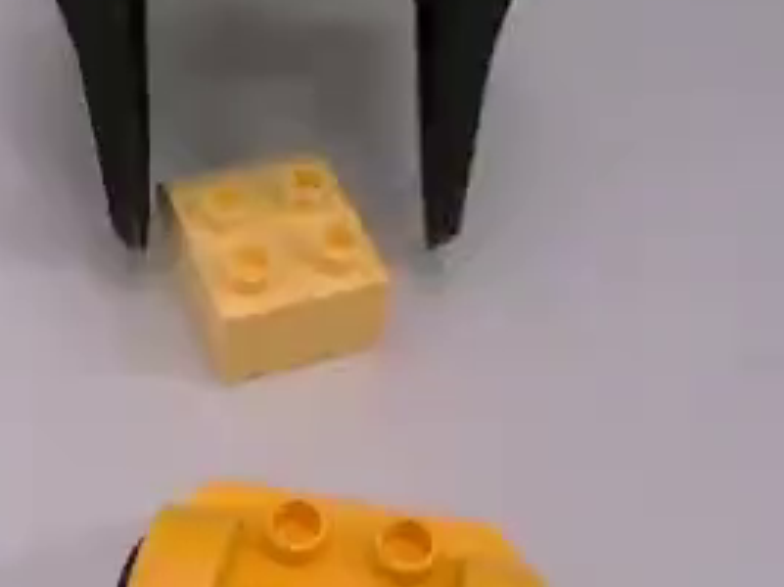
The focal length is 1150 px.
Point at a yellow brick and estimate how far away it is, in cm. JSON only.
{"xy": [283, 274], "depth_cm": 20.8}
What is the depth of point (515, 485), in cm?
20.1
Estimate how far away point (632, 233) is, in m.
0.245
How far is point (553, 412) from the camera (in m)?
0.212
